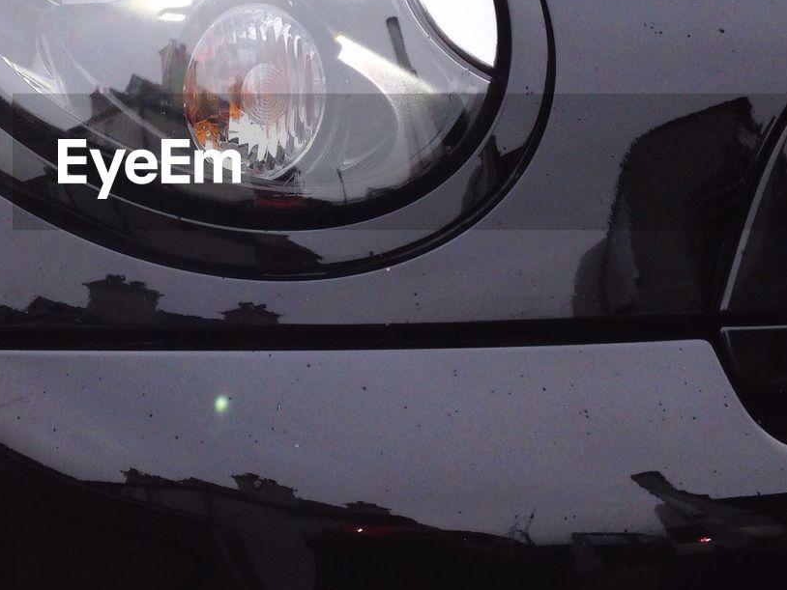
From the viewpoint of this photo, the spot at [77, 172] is 87.4 cm away.
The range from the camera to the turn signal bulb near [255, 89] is 90.6 cm.
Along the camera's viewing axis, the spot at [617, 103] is 91.1 cm out.
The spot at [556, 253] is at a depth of 88.1 cm.
